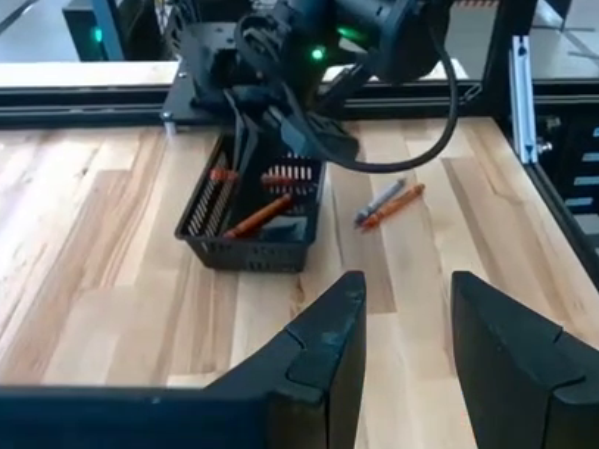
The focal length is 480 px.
Q: Need the farther of point (x=181, y=330) and point (x=233, y=142) from the camera.
A: Point (x=233, y=142)
